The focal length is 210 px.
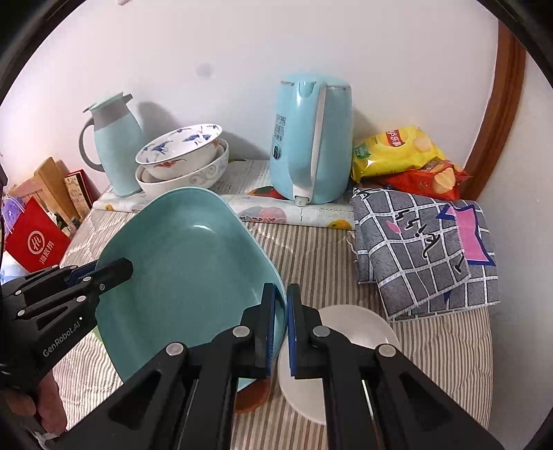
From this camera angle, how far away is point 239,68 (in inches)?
12.48

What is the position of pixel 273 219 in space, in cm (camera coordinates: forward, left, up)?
(33.1, 1.2, 2.5)

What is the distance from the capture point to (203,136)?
41.2 centimetres

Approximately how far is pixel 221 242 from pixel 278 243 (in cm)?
17.4

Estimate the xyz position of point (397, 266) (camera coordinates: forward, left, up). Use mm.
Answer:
(222, -137, -35)

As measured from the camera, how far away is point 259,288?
135 mm

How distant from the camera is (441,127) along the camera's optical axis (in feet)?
1.089

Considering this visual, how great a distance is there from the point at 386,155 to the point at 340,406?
37.9 centimetres

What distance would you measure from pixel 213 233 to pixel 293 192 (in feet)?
0.678

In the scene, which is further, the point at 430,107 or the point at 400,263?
the point at 430,107

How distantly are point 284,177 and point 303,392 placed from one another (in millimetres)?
299

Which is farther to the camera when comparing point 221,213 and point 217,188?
point 217,188

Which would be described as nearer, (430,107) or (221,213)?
(221,213)

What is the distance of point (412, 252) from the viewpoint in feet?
0.826

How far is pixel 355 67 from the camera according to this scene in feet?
0.950

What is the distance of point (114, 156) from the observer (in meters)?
0.335

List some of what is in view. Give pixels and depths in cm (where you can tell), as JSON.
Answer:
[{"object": "large teal square plate", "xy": [187, 273], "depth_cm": 15.2}, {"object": "folded grey checked cloth", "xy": [425, 249], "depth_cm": 25.7}, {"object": "white plate", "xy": [346, 332]}, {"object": "light blue electric kettle", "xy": [311, 138], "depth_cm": 22.3}, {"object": "red bag", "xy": [35, 242]}, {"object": "light blue thermos jug", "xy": [114, 142], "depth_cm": 31.6}]

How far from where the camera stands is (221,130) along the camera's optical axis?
0.354 metres
